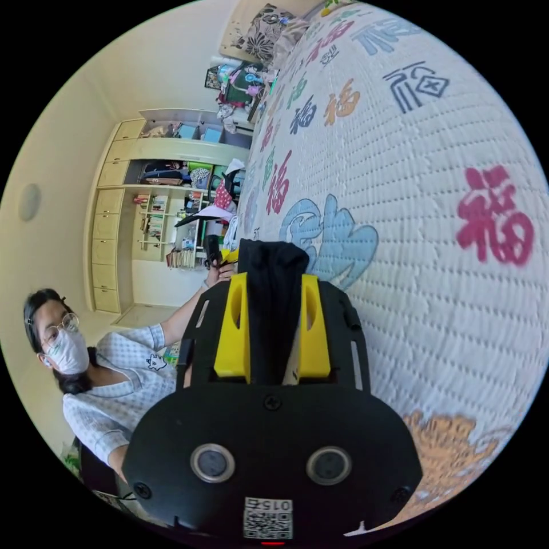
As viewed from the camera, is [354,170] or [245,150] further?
[245,150]

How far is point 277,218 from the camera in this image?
23.8 centimetres

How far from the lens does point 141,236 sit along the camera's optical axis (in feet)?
7.228

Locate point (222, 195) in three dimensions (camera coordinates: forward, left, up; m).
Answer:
(1.167, 0.440, 0.694)

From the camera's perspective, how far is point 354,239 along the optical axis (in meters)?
0.103

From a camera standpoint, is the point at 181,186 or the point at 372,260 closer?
the point at 372,260

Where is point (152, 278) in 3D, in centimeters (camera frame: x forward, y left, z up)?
(247.0, 230.0, 2.3)

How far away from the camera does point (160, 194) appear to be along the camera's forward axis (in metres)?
2.047

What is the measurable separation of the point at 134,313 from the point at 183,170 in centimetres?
264.1

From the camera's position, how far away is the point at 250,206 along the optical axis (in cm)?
48.9

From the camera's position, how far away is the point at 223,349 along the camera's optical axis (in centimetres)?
6.7

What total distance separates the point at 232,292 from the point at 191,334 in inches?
1.41

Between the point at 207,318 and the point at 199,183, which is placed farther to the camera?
the point at 199,183

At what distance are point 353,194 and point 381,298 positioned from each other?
0.079m

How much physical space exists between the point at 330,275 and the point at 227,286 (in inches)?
3.17

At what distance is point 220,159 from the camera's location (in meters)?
1.919

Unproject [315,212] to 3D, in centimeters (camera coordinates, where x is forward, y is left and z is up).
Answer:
(14.8, -4.0, 6.7)

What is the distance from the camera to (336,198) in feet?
0.394

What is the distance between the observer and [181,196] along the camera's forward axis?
2206mm

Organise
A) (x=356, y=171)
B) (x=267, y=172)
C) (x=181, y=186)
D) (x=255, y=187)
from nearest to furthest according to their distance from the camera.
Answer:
(x=356, y=171)
(x=267, y=172)
(x=255, y=187)
(x=181, y=186)

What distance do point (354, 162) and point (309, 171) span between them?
73 mm

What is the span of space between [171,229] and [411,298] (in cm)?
315.7

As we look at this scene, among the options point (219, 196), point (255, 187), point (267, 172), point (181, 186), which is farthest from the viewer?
point (181, 186)
